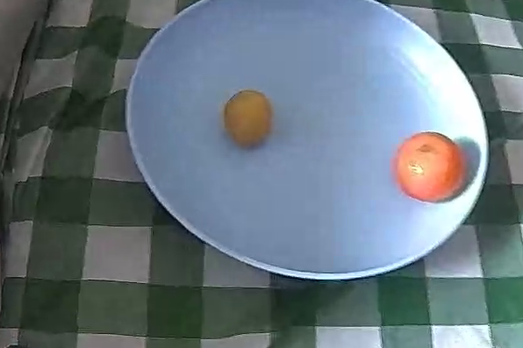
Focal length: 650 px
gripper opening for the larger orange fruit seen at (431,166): 1.5 inches
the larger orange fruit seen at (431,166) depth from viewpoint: 12.9 inches
